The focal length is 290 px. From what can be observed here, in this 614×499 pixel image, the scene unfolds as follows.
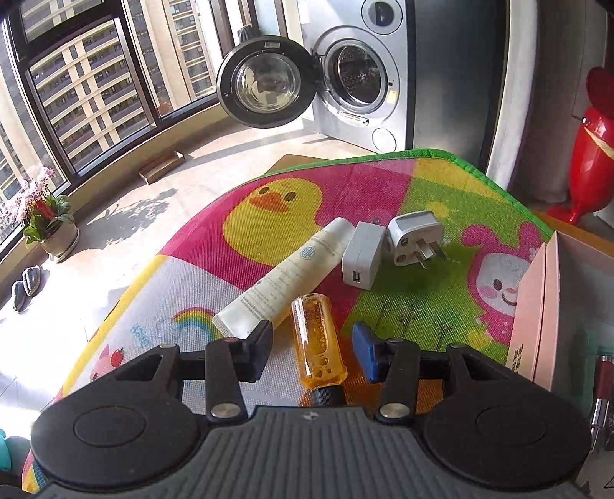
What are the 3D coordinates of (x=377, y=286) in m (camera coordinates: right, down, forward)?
(0.052, 0.021, 0.217)

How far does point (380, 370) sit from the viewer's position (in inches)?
3.67

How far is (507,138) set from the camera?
775mm

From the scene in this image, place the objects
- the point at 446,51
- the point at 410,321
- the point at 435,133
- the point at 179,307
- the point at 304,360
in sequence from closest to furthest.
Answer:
1. the point at 304,360
2. the point at 410,321
3. the point at 179,307
4. the point at 446,51
5. the point at 435,133

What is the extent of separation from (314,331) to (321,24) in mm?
1377

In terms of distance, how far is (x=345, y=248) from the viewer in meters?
0.22

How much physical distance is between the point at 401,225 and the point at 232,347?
15.4cm

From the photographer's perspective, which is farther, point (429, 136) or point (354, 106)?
point (354, 106)

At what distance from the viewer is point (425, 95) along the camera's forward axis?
92.9 cm

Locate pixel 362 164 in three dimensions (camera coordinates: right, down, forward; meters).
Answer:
(0.061, -0.111, 0.320)

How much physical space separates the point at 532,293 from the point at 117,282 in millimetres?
1306

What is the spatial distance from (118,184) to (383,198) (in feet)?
6.12

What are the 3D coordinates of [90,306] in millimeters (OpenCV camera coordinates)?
(-939, 203, 944)

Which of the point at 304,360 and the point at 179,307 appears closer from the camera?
the point at 304,360

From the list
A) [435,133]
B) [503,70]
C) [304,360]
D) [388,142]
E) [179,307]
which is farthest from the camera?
[388,142]

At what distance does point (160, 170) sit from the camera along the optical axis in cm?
152.0

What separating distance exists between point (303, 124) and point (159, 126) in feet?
3.19

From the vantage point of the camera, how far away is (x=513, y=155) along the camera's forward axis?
2.613ft

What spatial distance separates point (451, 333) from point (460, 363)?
0.414 ft

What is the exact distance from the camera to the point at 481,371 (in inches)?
2.70

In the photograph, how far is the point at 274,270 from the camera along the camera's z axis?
218 mm

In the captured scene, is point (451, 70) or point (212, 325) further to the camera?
point (451, 70)

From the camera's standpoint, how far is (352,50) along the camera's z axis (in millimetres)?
1059
